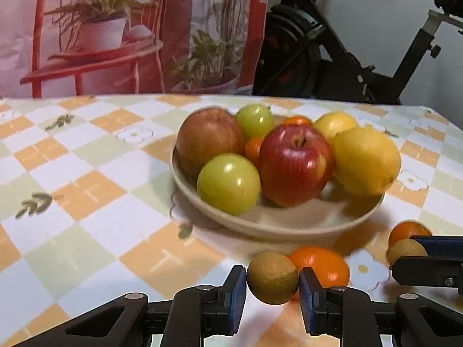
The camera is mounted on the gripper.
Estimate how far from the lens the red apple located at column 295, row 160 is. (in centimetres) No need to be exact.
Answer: 24 centimetres
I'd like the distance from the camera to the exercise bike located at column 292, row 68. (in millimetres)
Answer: 1328 millimetres
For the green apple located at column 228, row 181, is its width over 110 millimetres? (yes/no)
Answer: No
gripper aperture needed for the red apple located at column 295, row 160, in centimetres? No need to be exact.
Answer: 6 centimetres
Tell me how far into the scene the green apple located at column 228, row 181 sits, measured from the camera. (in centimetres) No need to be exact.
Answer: 23 centimetres
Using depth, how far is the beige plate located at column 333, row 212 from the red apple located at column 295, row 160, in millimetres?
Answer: 68 millimetres
